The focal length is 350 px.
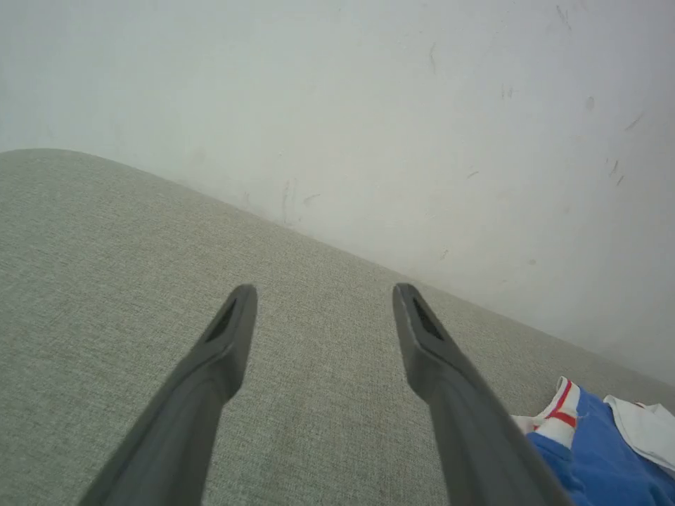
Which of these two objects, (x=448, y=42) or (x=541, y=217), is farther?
(x=541, y=217)

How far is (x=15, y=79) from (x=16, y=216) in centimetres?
40.9

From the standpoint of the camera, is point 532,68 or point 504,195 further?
point 504,195

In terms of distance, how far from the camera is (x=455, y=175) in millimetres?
479

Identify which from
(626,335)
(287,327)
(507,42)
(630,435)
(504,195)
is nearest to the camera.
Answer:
(287,327)

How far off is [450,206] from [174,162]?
419 millimetres

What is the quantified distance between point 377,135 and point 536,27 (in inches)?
8.57

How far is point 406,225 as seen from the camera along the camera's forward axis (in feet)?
1.727

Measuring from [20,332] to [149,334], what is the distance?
0.064 metres

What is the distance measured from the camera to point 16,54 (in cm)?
47.9

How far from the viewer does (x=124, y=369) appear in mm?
187

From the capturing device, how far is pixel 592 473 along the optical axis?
219 millimetres

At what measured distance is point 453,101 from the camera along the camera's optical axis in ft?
1.427

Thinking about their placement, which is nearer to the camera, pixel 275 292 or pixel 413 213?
pixel 275 292

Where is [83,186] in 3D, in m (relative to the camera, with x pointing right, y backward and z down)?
(-0.243, -0.329, -0.064)

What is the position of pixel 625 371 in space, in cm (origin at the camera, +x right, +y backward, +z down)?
(36.1, -42.9, 14.9)

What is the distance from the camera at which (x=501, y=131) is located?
0.443 m

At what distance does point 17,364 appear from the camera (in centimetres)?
16.9

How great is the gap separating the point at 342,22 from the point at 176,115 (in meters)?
0.266

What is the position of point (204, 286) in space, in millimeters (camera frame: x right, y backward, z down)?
(-99, -262, 25)

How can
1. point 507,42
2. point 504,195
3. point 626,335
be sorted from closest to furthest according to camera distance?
point 507,42 < point 504,195 < point 626,335

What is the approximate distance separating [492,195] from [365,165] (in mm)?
182

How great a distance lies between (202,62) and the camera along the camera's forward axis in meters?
0.454
